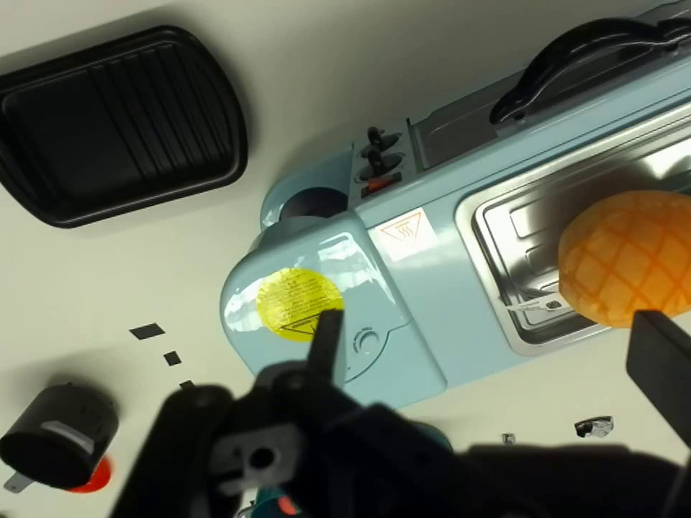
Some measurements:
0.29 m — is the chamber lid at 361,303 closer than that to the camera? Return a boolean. False
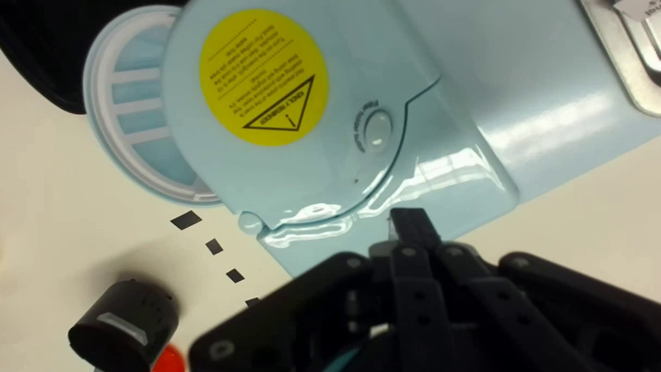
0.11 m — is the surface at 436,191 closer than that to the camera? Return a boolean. False
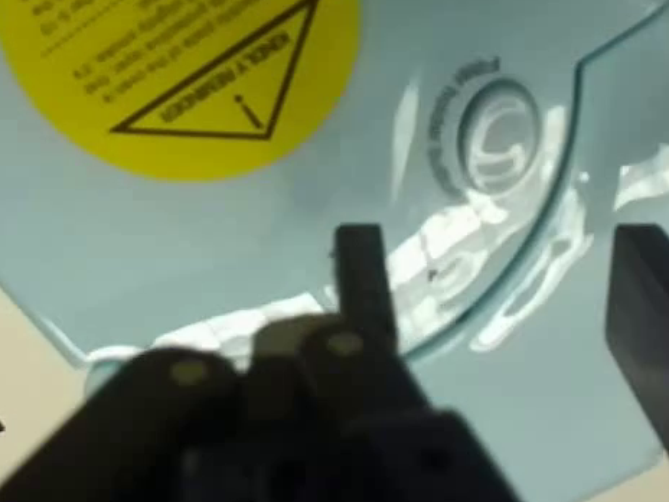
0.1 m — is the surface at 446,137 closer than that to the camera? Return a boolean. False
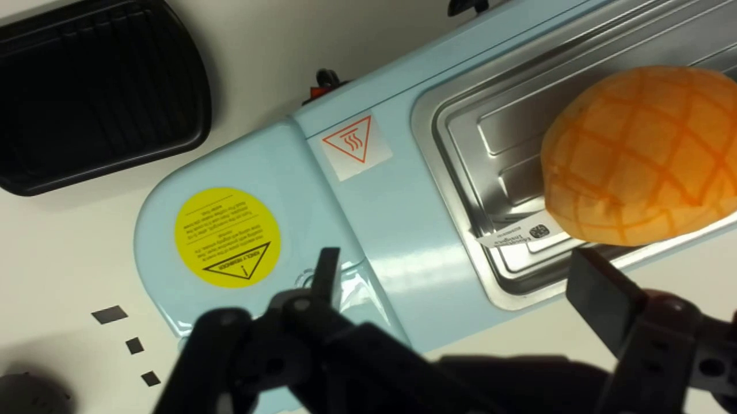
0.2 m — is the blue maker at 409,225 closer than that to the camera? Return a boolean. False
